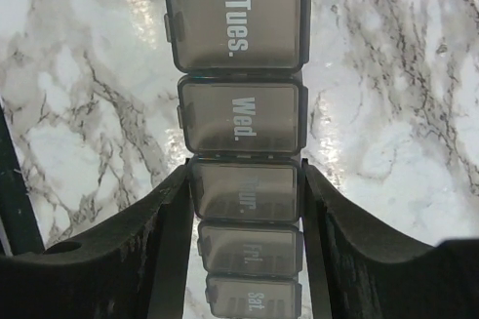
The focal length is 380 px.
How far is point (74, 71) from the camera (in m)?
0.23
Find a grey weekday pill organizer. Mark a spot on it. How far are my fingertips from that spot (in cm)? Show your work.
Where the fingertips would meet: pixel (248, 175), depth ≈ 14.9 cm
Grey weekday pill organizer: pixel (229, 22), depth ≈ 10.7 cm
Forward = object depth - fingertip depth = 10.7 - 14.9 = -4.2 cm
Right of the fingertips ≈ -0.4 cm
Down from the fingertips ≈ -4.8 cm
Distance = √(forward² + right² + down²) = √((-4.2)² + (-0.4)² + (-4.8)²) = 6.4 cm
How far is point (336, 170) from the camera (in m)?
0.24
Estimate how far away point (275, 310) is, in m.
0.16
